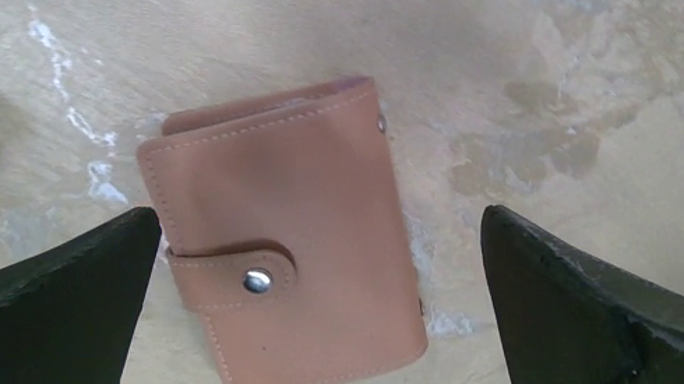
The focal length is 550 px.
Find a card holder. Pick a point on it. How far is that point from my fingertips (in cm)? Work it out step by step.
Where the fingertips would meet: pixel (317, 219), depth ~ 14.8 cm
Card holder: pixel (286, 240), depth ~ 17.8 cm
Forward = object depth - fingertip depth = 17.8 - 14.8 = 3.0 cm
Right of the fingertips ~ -1.2 cm
Down from the fingertips ~ 1.2 cm
Distance = sqrt(forward**2 + right**2 + down**2) = sqrt(3.0**2 + (-1.2)**2 + 1.2**2) = 3.4 cm
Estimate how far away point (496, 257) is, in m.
0.135
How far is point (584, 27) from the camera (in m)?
0.190
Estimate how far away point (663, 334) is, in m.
0.065
